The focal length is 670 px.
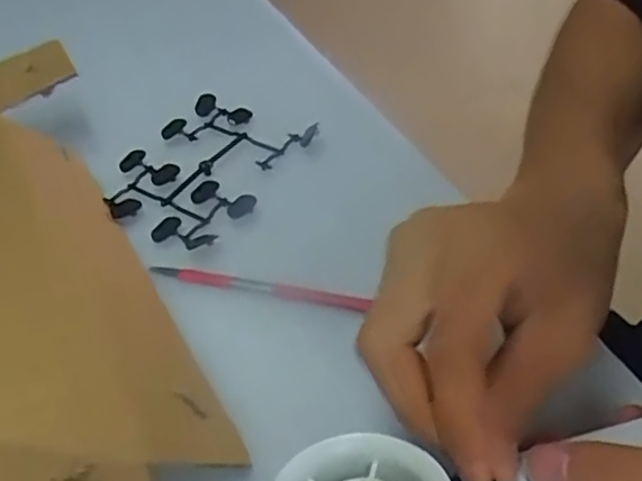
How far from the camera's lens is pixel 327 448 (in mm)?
227

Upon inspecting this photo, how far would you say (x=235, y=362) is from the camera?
0.31 meters

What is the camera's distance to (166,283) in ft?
1.15

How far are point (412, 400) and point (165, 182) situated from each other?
0.24m

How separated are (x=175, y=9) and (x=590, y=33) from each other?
1.989 feet

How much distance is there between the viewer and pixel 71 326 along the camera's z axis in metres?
0.43

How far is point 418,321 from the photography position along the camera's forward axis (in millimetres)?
217

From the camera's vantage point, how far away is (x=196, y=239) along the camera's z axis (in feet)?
1.21

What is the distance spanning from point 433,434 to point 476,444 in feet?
0.05

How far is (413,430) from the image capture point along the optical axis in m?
0.22

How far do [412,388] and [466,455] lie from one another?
0.03 meters

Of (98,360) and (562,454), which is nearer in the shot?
(562,454)

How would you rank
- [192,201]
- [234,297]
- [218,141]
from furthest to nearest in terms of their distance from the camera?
1. [218,141]
2. [192,201]
3. [234,297]

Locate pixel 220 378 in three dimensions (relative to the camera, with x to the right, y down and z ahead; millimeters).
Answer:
(-46, 63, 307)

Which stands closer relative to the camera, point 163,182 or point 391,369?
point 391,369

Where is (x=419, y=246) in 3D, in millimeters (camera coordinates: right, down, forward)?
(34, 2, 230)

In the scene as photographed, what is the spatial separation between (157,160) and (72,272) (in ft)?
0.29

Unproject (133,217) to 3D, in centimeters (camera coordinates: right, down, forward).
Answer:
(-10.9, -1.3, 38.7)

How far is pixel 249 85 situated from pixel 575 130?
908mm

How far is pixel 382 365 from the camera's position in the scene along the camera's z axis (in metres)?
0.22

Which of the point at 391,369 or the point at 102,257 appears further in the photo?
the point at 102,257

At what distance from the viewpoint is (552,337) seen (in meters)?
0.22

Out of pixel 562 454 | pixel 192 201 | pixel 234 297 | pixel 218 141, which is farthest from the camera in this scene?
pixel 218 141
